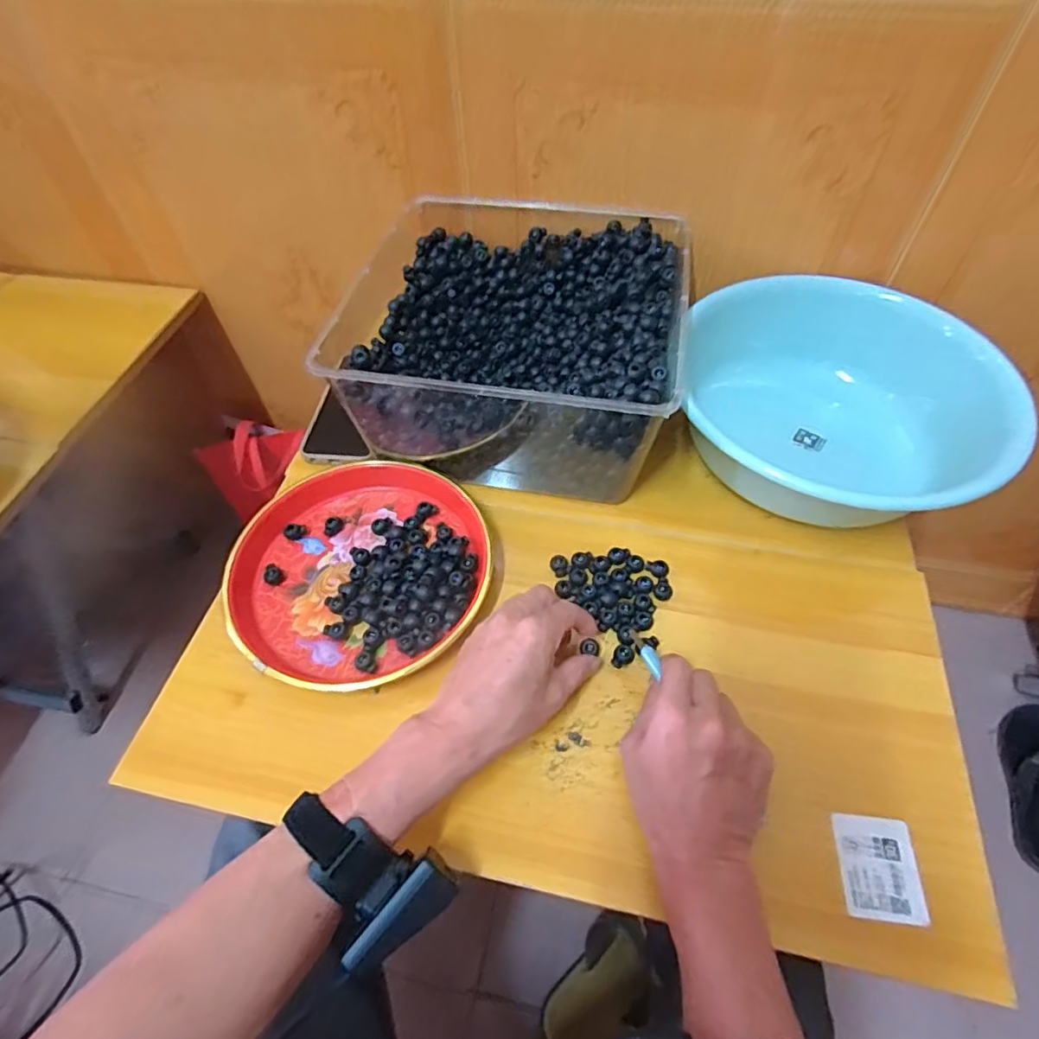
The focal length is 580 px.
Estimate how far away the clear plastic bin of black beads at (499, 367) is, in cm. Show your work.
Edge pixels: (308, 358), (680, 358)
True span: about 38.1 cm
Span in the image = 680 - 308 = 372 px
Distance = focal length * true span / span in the image = 580 * 38.1 / 372 = 59.4 cm
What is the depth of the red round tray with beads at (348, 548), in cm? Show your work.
Edge pixels: (224, 577), (492, 577)
True span: about 23.7 cm
Span in the image = 492 - 224 = 268 px
Distance = focal length * true span / span in the image = 580 * 23.7 / 268 = 51.3 cm
